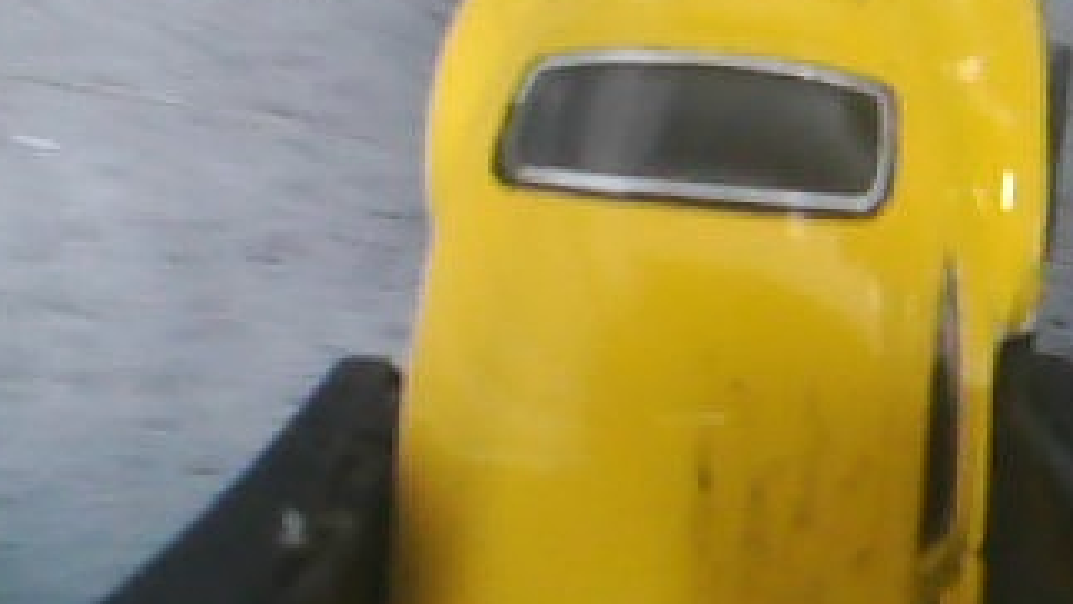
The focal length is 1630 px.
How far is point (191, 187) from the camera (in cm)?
23.2
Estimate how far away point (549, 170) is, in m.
0.11
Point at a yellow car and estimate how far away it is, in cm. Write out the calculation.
Position in the image: (739, 164)
Endpoints: (409, 369), (988, 409)
Apparent span = √((988 − 409)² + (409 − 369)²) = 580 px
True span ≈ 3.7 cm
Depth = focal length × true span ÷ apparent span = 1630 × 3.7 ÷ 580 = 10.4 cm
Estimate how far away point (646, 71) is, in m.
0.11
